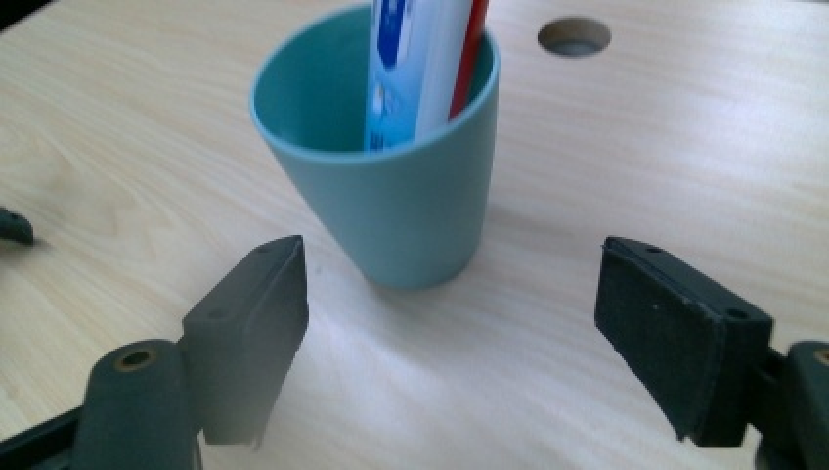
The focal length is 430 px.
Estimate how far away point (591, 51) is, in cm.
30.0
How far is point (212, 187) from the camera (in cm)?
27.1
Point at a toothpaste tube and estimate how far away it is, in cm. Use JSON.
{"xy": [427, 32], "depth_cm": 13.5}
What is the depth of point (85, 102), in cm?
35.5
